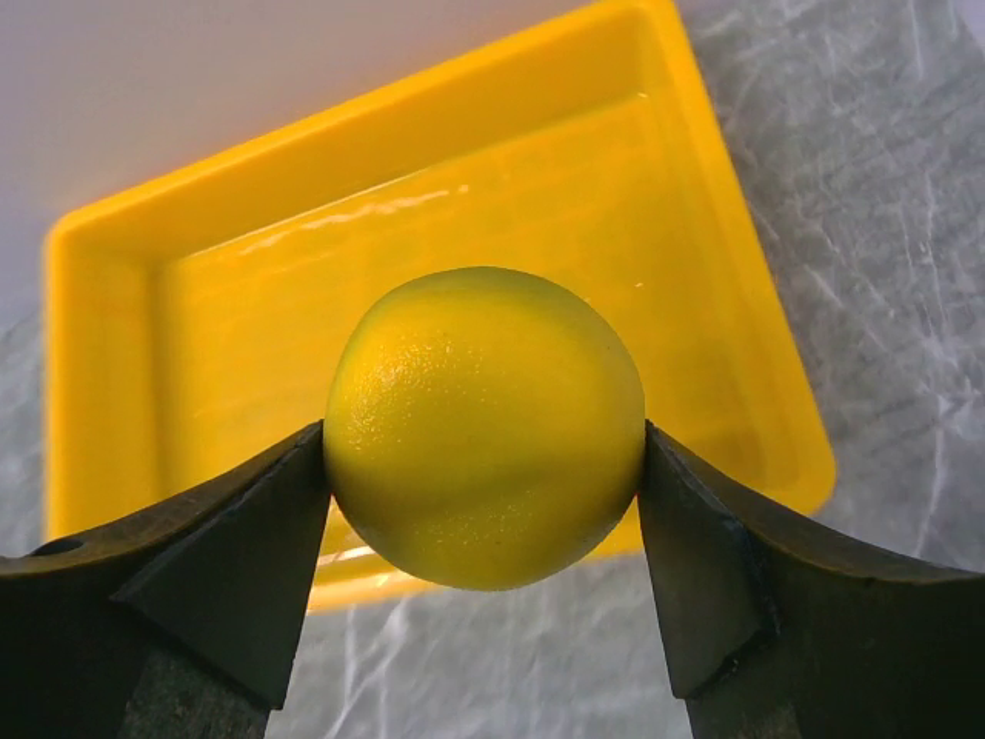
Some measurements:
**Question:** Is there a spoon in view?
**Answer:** No, there is no spoon in view.

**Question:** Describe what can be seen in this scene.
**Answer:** Two dark gripper fingers hold a rounded yellow object with a slight green tint, which looks like a lemon or similar fruit. Behind it is a shallow, empty yellow-orange tray. The tray sits on a grey surface with white marble-like veins.

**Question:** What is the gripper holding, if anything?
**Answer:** A round yellow fruit, likely a lemon

